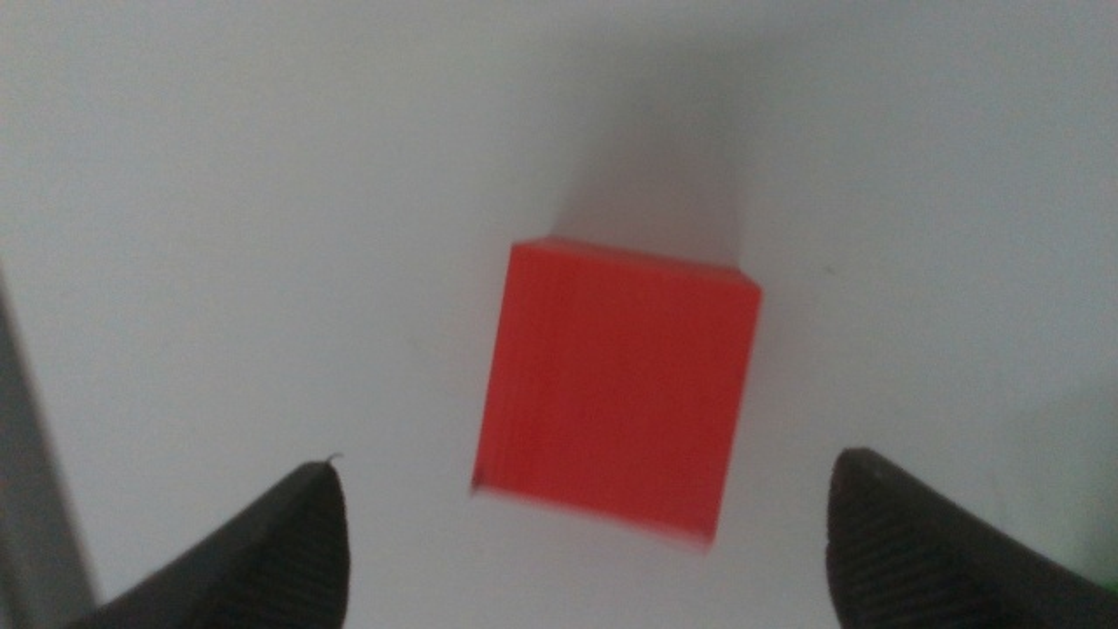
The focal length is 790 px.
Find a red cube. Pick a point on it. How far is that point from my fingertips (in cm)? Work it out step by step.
Where the fingertips would meet: pixel (584, 521), depth ≈ 11.9 cm
Red cube: pixel (626, 324), depth ≈ 15.6 cm
Ahead = object depth - fingertip depth = 15.6 - 11.9 = 3.7 cm
Right of the fingertips ≈ 0.9 cm
Down from the fingertips ≈ -2.9 cm
Straight-line distance = √(ahead² + right² + down²) = √(3.7² + 0.9² + (-2.9)²) = 4.8 cm
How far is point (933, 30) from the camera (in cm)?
18.5
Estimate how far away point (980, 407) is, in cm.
19.5
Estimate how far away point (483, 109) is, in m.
0.202
